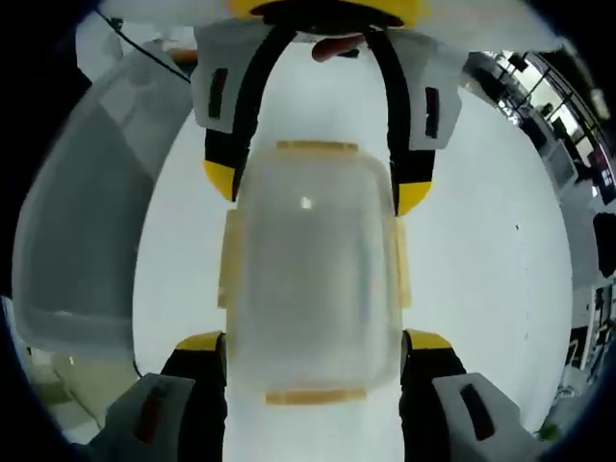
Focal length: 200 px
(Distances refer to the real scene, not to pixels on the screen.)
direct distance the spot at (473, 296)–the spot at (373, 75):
43.4 cm.
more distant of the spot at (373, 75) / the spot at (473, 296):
The spot at (373, 75).
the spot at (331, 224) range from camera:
18.5 cm.
